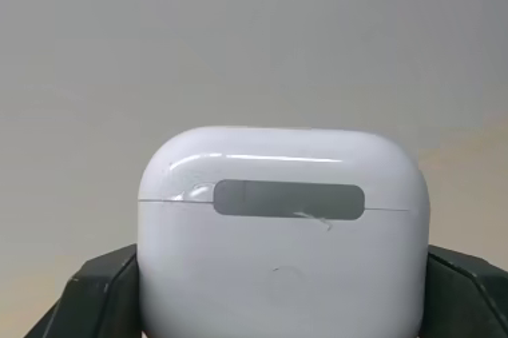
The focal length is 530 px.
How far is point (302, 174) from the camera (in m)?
0.088
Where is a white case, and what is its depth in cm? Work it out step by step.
Pixel: (304, 286)
Opposite edges: (138, 247), (425, 256)
Span in the image = √((425 − 138)² + (256 − 247)²) = 287 px
Physical span ≈ 4.9 cm
Distance = focal length × physical span ÷ span in the image = 530 × 4.9 ÷ 287 = 9.0 cm
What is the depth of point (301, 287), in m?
0.088
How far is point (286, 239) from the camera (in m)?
0.088
